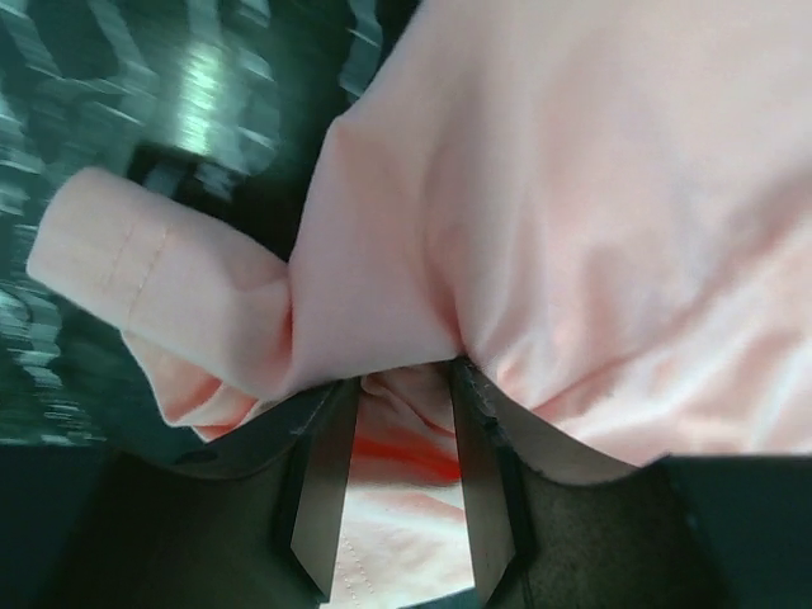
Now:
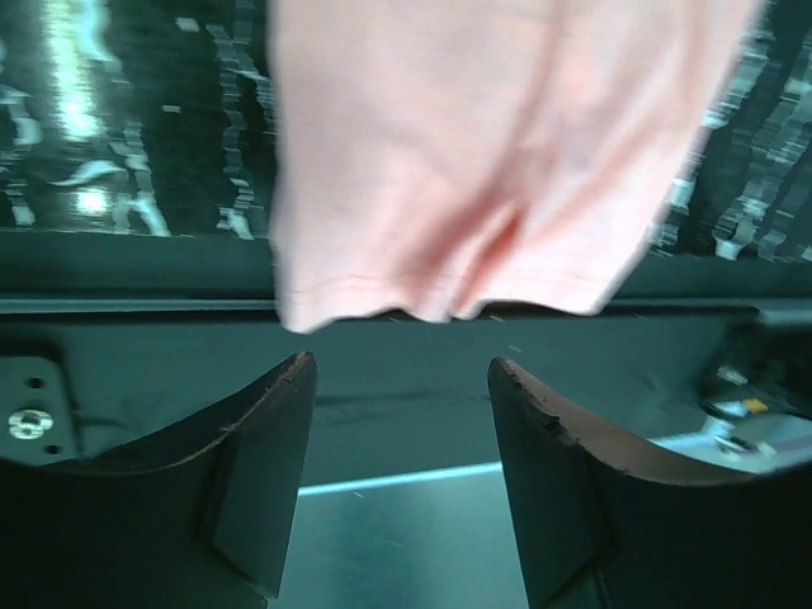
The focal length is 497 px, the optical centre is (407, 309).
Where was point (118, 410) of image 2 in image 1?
out of view
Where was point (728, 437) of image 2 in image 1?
out of view
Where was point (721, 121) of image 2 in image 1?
out of view
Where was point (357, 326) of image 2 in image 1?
out of view
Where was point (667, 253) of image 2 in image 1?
out of view
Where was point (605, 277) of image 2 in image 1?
out of view
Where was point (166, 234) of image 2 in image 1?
out of view
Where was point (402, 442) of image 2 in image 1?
out of view
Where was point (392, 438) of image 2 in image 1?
out of view
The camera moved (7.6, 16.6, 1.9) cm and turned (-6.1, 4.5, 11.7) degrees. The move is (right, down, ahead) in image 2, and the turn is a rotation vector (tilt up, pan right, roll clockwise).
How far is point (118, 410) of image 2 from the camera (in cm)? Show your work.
Match in image 1: out of view, so can't triangulate
Depth by eye: about 24.2 cm
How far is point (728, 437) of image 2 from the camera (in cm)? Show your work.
Match in image 1: out of view, so can't triangulate
Depth by eye: about 43.2 cm
